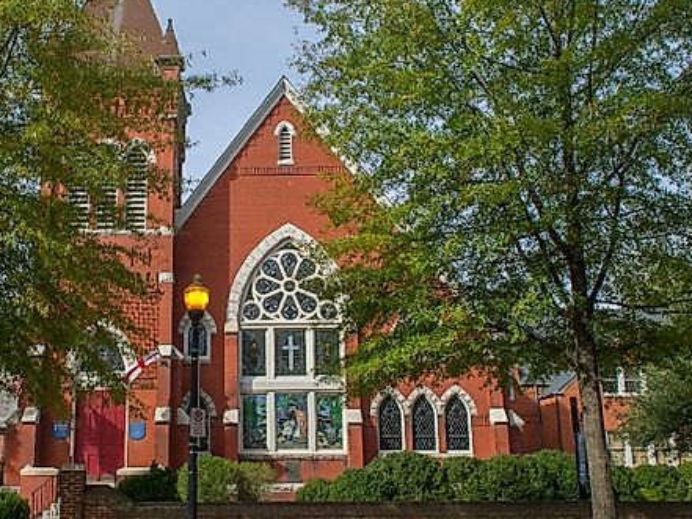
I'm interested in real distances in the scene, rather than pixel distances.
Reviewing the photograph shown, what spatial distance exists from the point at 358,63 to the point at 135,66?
352cm

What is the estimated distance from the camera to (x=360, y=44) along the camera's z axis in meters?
13.8

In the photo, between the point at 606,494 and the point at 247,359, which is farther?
the point at 247,359

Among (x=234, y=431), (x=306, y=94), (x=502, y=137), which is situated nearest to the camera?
(x=502, y=137)

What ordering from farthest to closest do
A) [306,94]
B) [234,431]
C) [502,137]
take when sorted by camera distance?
[234,431] → [306,94] → [502,137]

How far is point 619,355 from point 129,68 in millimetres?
8635

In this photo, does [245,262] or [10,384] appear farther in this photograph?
[245,262]

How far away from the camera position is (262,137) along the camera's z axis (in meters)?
31.4

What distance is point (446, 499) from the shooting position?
62.3 ft

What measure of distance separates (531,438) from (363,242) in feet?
67.3

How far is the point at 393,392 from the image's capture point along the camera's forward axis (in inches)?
1162

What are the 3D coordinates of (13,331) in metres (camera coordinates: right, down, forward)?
(-5.05, 1.11, 13.55)

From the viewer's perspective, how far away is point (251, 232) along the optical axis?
100.0 feet

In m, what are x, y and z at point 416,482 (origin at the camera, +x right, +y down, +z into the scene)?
(1.37, 4.43, 18.78)

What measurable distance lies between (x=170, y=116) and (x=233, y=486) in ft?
29.4

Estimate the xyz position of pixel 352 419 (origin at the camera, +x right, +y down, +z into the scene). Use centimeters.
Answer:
(15, 491, 2868)

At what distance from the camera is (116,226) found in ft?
45.1

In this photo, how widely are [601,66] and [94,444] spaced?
2110cm

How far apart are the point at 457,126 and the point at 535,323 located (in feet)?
9.64

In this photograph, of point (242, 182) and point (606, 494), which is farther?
point (242, 182)

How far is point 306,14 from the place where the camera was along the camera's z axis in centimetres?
1442

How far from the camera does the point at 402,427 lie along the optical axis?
97.0 feet

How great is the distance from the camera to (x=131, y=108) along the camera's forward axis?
548 inches
